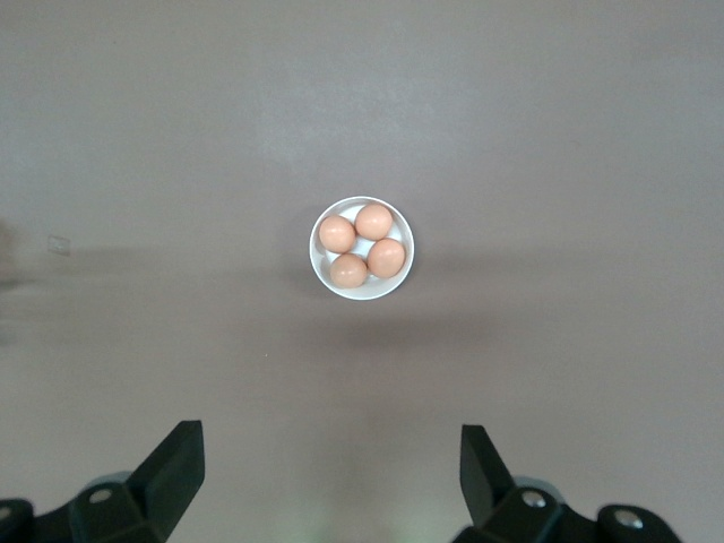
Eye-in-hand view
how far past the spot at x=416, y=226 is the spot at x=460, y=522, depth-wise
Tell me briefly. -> 8.2 centimetres more distance.
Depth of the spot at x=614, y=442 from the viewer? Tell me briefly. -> 57.7 centimetres, roughly.
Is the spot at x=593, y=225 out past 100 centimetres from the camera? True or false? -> False
